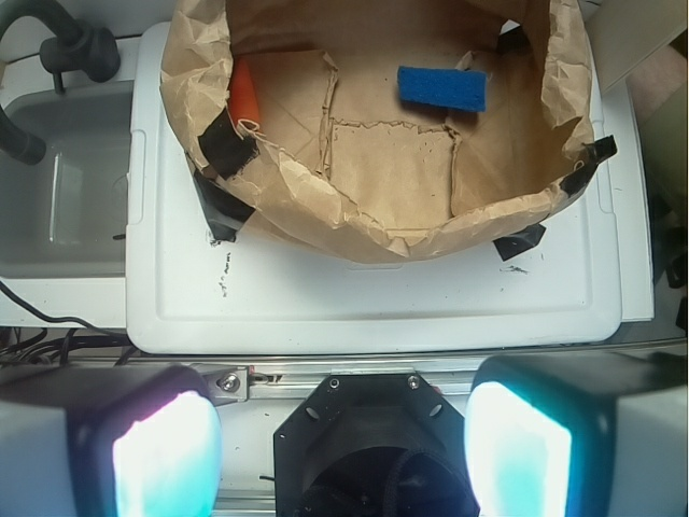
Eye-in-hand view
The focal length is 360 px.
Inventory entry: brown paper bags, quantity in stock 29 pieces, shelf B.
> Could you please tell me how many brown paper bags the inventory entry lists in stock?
The inventory entry lists 29 pieces in stock.
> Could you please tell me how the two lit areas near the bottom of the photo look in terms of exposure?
Very bright and overexposed
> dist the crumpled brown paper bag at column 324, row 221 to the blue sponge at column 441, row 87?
The blue sponge at column 441, row 87 lies at a distance from the crumpled brown paper bag at column 324, row 221 of about 0.178m.
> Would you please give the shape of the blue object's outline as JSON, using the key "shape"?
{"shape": "rectangular"}
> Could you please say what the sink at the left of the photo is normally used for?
Washing things
